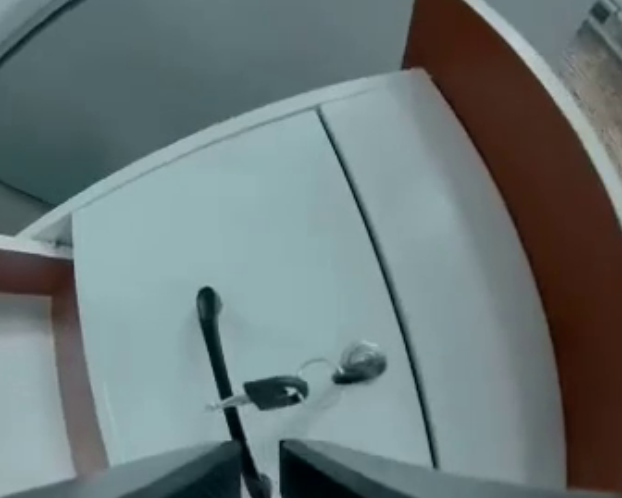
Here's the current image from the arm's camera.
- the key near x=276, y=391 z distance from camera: 0.103 meters.
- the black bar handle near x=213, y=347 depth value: 0.114 meters.
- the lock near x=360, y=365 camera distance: 0.123 meters.
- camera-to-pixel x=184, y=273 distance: 0.140 meters.
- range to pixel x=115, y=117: 0.445 meters.
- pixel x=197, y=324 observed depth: 0.132 meters.
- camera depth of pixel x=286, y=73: 0.527 meters.
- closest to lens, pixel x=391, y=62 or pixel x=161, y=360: Pixel x=161, y=360.
